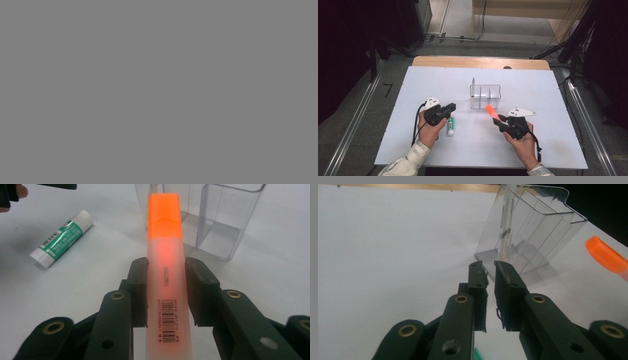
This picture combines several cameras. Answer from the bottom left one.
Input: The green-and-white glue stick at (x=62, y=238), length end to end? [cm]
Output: 9.8 centimeters
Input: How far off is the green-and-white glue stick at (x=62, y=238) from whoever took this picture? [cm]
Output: 21.6 centimeters
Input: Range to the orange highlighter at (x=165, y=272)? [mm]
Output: 89 millimeters
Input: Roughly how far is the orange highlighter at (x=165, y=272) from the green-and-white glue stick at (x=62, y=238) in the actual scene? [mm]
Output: 189 millimeters
